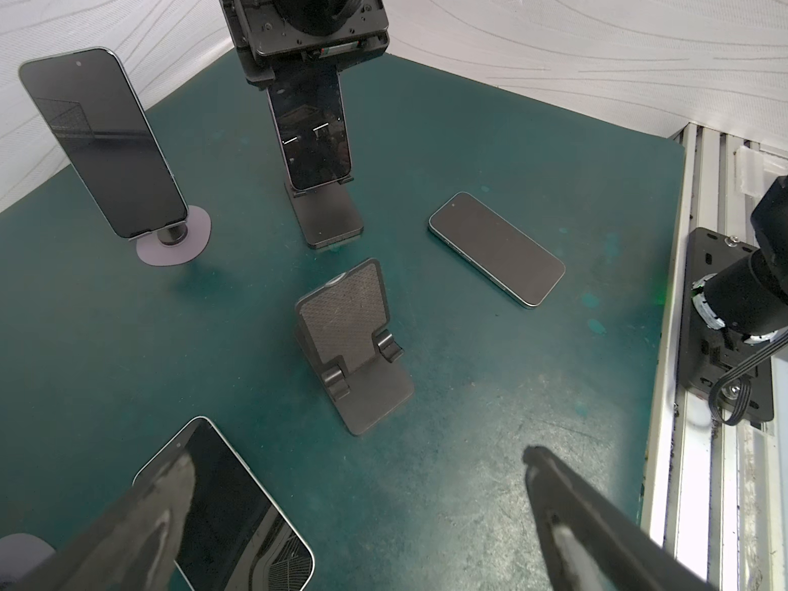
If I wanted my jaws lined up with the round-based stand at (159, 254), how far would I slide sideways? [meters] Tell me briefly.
It's 0.223 m to the left.

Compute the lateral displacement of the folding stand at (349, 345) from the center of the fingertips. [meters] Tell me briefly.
0.005 m to the left.

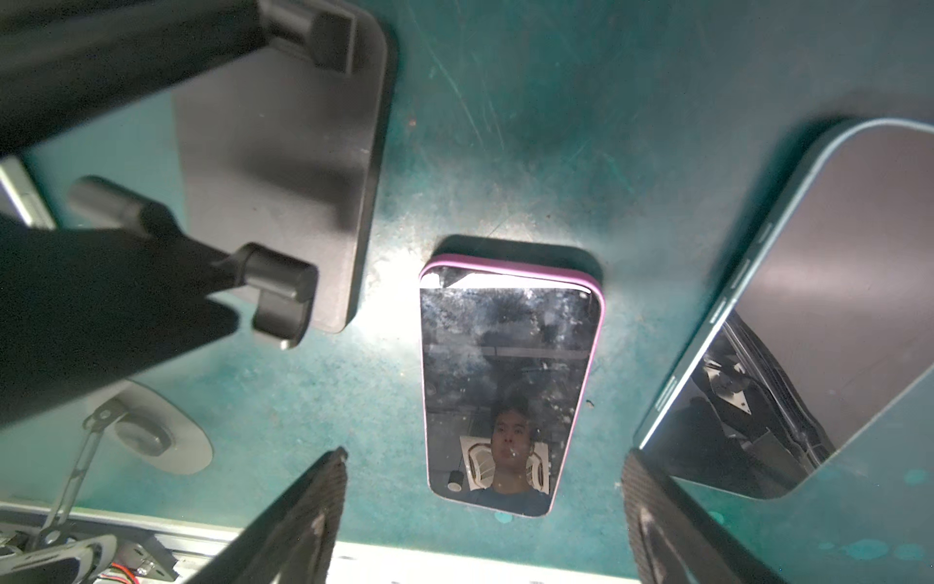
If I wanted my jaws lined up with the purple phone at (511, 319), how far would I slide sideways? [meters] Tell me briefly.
It's 0.013 m to the right.

